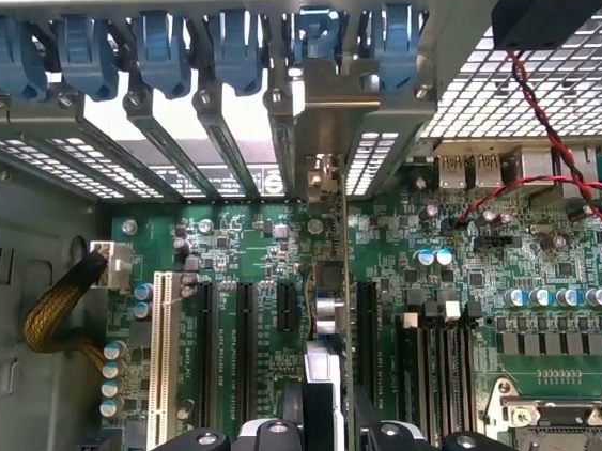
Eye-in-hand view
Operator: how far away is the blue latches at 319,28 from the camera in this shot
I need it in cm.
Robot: 11.0
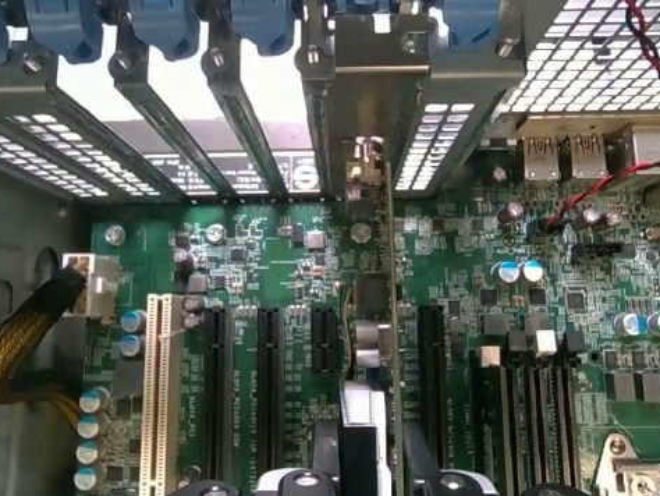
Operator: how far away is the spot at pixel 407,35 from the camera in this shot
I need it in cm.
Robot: 11.4
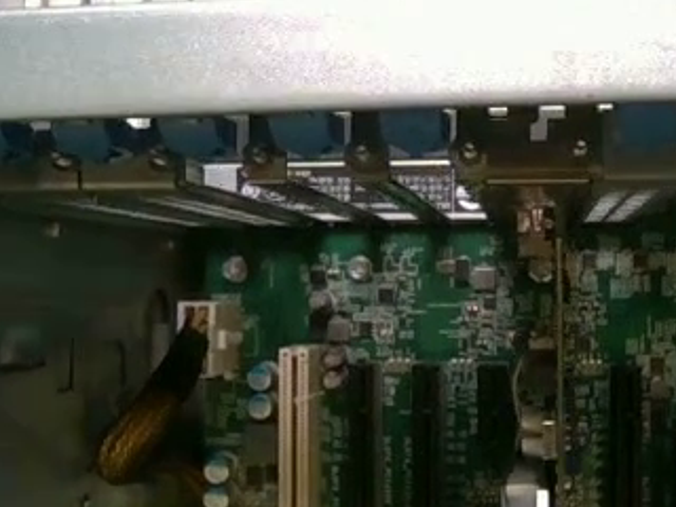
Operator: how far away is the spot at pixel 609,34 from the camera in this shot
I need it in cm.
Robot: 11.0
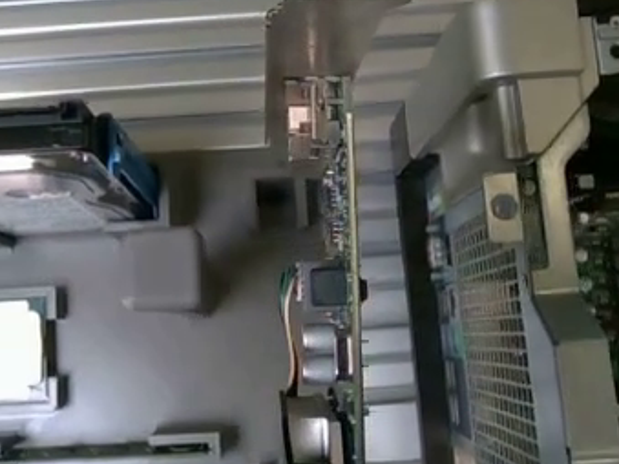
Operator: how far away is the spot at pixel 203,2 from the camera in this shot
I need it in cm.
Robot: 42.3
